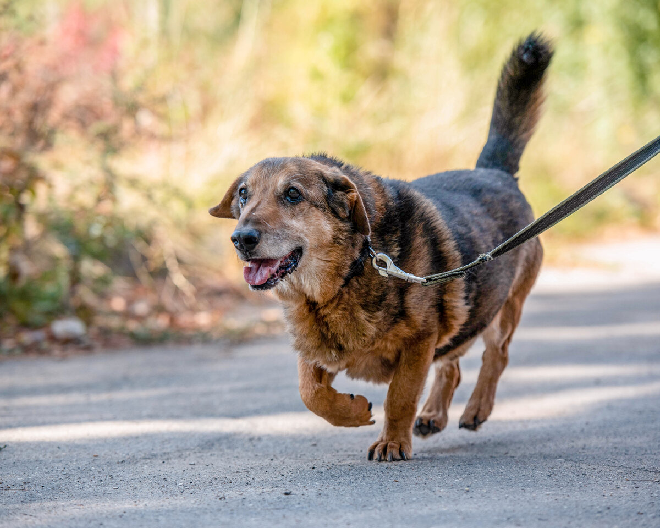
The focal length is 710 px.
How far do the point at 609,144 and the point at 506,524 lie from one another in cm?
1330

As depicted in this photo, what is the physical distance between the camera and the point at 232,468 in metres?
3.27

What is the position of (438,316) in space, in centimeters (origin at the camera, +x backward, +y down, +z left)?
(-369, 27, -56)

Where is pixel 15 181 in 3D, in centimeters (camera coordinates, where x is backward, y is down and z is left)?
(-680, -79, 299)

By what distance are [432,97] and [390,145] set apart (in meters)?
1.41

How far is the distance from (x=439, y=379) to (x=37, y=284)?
4.76 metres

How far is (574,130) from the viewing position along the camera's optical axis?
1507cm

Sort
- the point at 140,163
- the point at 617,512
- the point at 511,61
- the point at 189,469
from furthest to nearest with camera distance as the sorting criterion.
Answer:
the point at 140,163 → the point at 511,61 → the point at 189,469 → the point at 617,512

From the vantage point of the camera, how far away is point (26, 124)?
7.12 metres

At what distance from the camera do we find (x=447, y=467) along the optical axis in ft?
10.7

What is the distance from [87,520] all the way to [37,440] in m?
1.34

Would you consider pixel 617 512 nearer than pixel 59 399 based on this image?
Yes

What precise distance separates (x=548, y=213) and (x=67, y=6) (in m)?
10.7

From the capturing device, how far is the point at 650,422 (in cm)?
399

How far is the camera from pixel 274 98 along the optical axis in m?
11.8

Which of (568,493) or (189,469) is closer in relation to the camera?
(568,493)

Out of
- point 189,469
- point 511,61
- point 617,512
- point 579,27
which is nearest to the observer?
point 617,512

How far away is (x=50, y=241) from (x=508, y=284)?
17.2ft

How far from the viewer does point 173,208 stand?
8.23 meters

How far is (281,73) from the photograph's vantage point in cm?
1212

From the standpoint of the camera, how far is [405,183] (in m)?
3.99

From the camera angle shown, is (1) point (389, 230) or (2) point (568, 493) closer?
(2) point (568, 493)

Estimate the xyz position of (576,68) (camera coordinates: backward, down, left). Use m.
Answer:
(-14.21, -3.89, -4.89)
